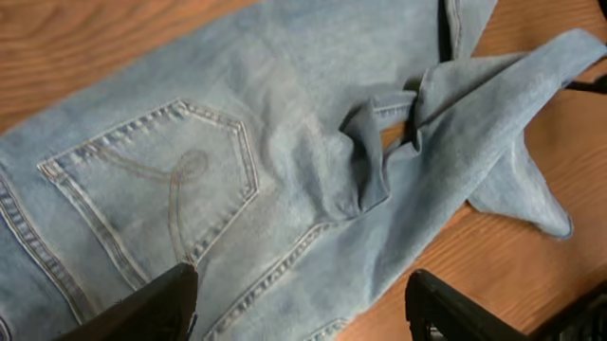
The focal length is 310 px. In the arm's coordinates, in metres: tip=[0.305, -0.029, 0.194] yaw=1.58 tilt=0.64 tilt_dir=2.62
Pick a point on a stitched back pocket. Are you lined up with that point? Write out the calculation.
Stitched back pocket: at (160, 180)
Spot straight below the gripper: (227, 224)
Gap right in the picture ≈ -0.059 m
Gap up in the picture ≈ 0.040 m
Picture right, in the arm's axes = (cos(yaw), sin(yaw)) = (cos(1.58), sin(1.58)) = (-0.009, 1.000)
Picture up, in the arm's axes = (-sin(yaw), cos(yaw)) = (-1.000, -0.009)
Move = gap right × picture right + gap up × picture up = -0.059 × (-0.009, 1.000) + 0.040 × (-1.000, -0.009) = (-0.039, -0.059) m
Target = tip + move = (0.305, -0.029) + (-0.039, -0.059) = (0.266, -0.088) m
Distance to move = √((-0.039)² + (-0.059)²) = 0.071 m
Lined up (within 0.02 m)? 0.071 ≥ 0.02, so no
